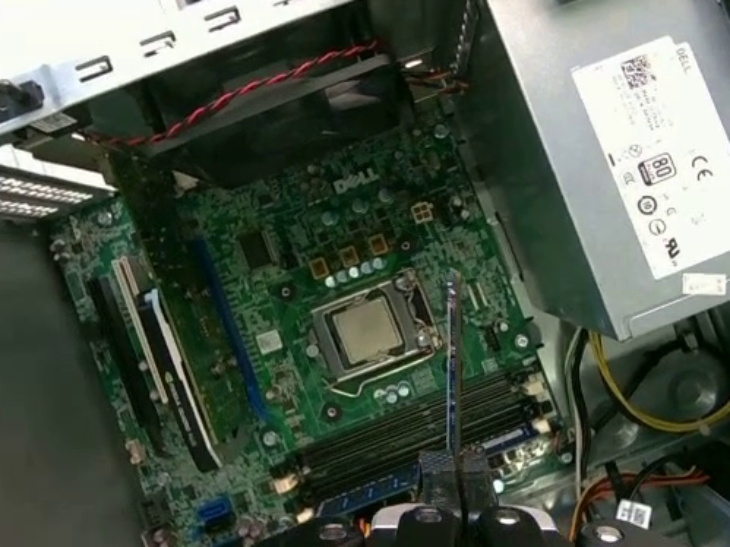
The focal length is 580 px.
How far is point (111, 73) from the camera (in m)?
0.184
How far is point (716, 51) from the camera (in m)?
0.201
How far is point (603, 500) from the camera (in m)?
0.310
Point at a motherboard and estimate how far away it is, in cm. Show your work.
Pixel: (262, 316)
Edges: (100, 371), (508, 272)
Size in the image = √((508 - 100)² + (371 - 272)²) = 420 px
Physical size ≈ 24.5 cm
Depth = focal length · physical size / size in the image = 580 · 24.5 / 420 = 33.8 cm
